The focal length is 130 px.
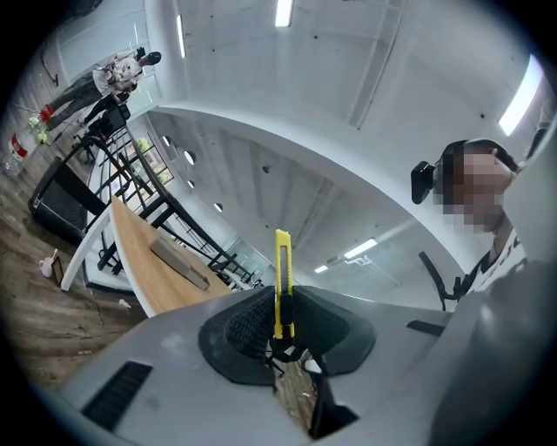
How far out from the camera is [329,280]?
17.972 feet

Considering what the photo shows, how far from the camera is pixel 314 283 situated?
231.71 inches

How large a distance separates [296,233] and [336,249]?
5.511 feet

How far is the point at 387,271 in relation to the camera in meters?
2.640

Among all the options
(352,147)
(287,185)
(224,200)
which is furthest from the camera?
(224,200)

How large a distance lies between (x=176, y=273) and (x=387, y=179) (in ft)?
6.224

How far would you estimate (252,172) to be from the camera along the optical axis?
4.454 meters

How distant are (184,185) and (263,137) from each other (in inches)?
321.91

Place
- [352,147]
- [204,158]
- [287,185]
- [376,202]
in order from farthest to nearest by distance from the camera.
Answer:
[204,158], [287,185], [352,147], [376,202]

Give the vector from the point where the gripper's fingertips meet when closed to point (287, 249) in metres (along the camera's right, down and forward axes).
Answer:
(-0.002, -0.029, 0.007)

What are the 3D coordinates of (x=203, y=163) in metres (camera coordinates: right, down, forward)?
(-3.701, -2.822, 5.448)

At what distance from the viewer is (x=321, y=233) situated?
4226 millimetres

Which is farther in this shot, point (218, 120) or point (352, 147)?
point (218, 120)

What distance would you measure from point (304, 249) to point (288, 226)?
1329mm

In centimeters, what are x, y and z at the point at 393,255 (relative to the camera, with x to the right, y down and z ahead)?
(256.0, 75.6, 240.2)

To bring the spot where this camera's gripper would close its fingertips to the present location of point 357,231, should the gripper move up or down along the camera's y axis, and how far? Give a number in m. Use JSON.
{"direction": "down", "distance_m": 0.178}

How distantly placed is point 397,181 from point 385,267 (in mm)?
2557

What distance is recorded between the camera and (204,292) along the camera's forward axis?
69.2cm

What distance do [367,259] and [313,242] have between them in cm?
228.9

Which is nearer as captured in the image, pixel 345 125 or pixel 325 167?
pixel 325 167

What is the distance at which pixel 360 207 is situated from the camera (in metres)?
2.678

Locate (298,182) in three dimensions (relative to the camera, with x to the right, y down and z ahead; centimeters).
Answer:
(48.4, -107.0, 342.2)

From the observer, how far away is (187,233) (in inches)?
245.70

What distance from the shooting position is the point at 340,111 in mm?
1662

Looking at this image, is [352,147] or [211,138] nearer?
[352,147]

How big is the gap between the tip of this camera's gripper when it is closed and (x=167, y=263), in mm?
770

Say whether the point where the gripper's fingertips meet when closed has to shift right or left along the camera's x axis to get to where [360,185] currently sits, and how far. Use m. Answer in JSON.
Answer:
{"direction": "right", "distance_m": 0.724}
